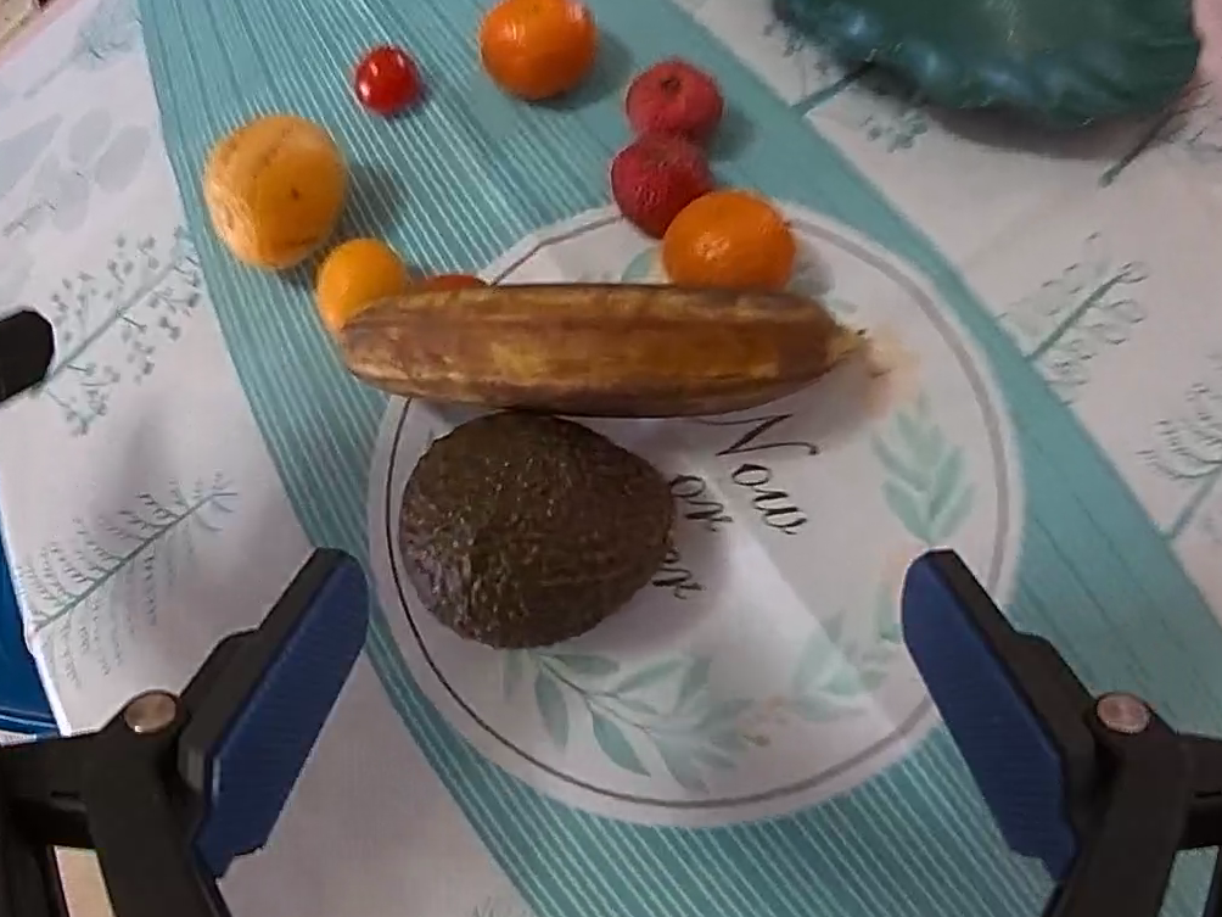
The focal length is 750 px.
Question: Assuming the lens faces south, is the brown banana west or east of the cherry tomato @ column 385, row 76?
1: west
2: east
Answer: 1: west

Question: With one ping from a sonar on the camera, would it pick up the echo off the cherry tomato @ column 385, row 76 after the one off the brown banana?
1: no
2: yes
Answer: 2: yes

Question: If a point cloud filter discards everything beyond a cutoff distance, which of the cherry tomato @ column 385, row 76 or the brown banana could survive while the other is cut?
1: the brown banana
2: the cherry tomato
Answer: 1: the brown banana

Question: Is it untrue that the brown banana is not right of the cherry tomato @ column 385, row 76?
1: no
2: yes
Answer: 2: yes

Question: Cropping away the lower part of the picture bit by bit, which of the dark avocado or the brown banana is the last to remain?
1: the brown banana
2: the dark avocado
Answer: 1: the brown banana

